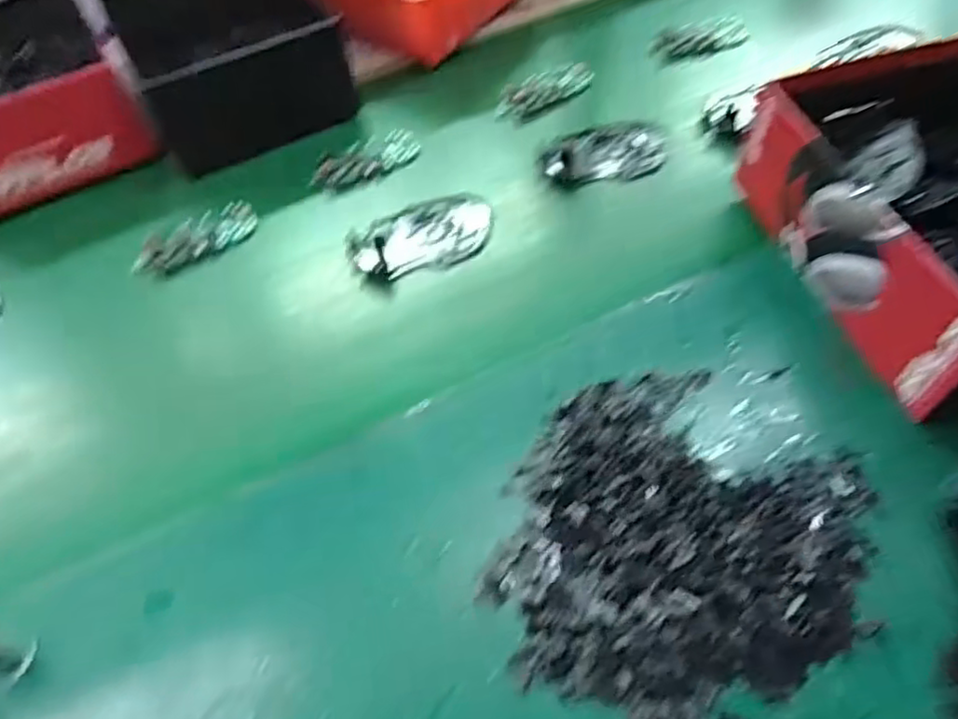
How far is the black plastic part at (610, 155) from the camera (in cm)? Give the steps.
Opposite edges: (537, 163), (665, 146)
Real size ≈ 11.4 cm
Apparent size = √((665 - 537)² + (163 - 146)²) = 129 px
Focal length ≈ 650 px
Distance = focal length · real size / apparent size = 650 · 11.4 / 129 = 57.4 cm
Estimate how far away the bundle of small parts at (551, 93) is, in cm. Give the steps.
Opposite edges: (497, 113), (588, 67)
Real size ≈ 10.0 cm
Apparent size = √((588 - 497)² + (113 - 67)²) = 102 px
Distance = focal length · real size / apparent size = 650 · 10.0 / 102 = 63.7 cm
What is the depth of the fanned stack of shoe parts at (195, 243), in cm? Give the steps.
Opposite edges: (131, 268), (256, 212)
Real size ≈ 11.4 cm
Apparent size = √((256 - 131)² + (268 - 212)²) = 137 px
Distance = focal length · real size / apparent size = 650 · 11.4 / 137 = 54.1 cm
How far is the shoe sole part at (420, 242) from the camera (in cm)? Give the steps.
Opposite edges: (347, 256), (494, 219)
Real size ≈ 12.4 cm
Apparent size = √((494 - 347)² + (256 - 219)²) = 152 px
Distance = focal length · real size / apparent size = 650 · 12.4 / 152 = 53.0 cm
